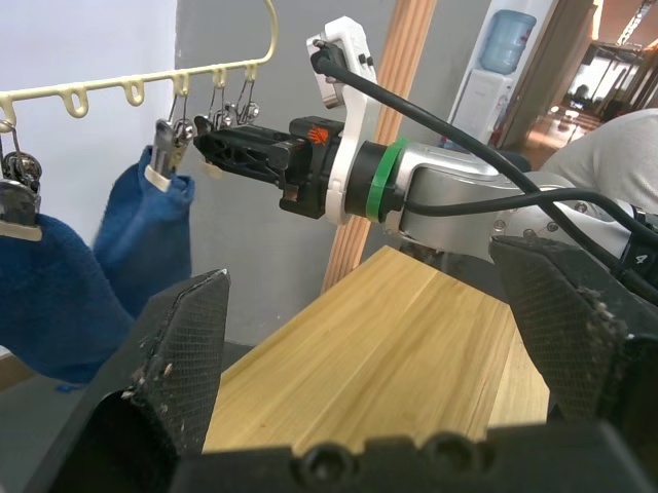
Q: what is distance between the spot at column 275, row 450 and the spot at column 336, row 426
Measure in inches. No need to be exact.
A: 13 inches
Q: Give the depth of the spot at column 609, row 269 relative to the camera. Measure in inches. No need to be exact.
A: 8 inches
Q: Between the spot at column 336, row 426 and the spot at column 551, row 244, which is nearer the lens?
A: The spot at column 551, row 244
